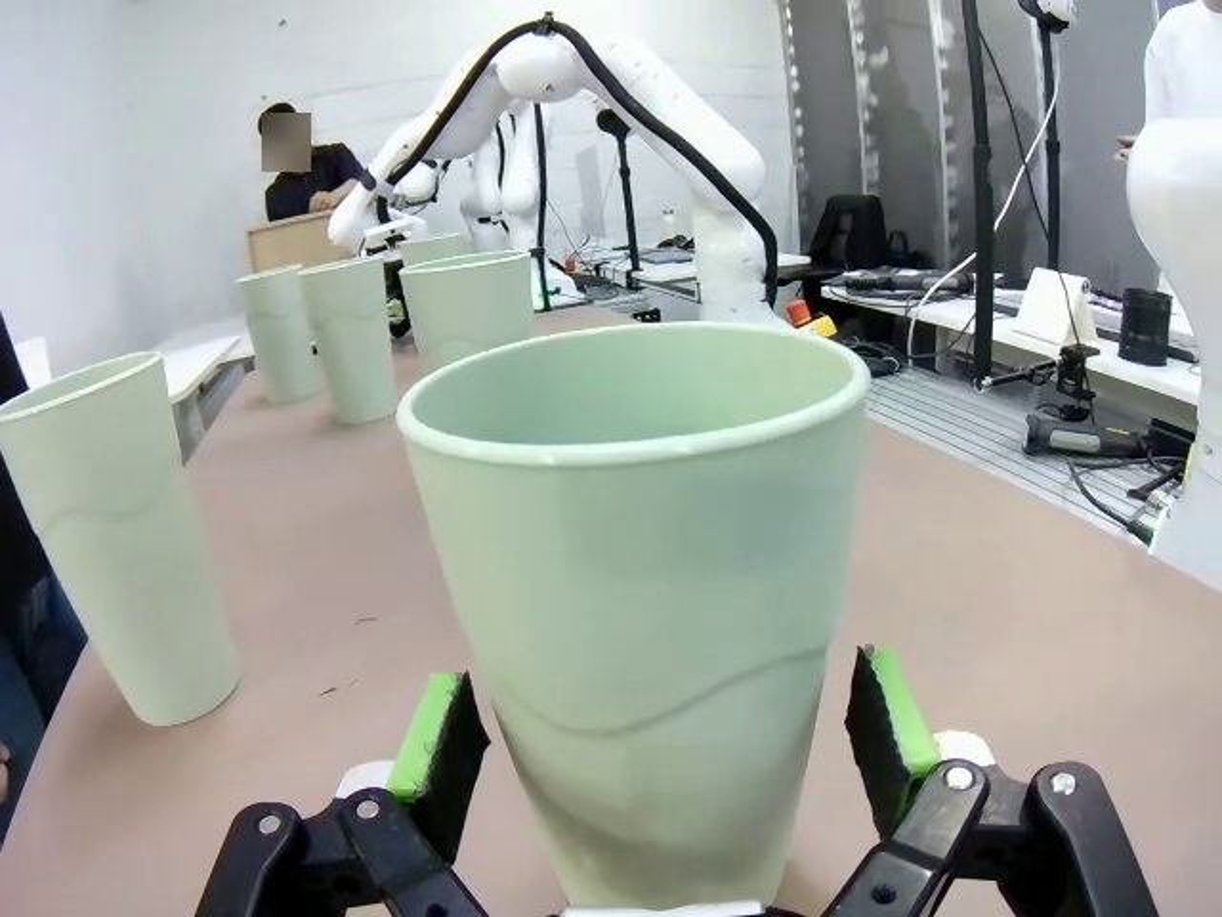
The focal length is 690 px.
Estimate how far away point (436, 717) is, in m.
0.119
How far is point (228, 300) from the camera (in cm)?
318.1
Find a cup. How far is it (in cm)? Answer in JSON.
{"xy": [638, 491], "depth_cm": 9.0}
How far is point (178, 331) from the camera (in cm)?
309.7
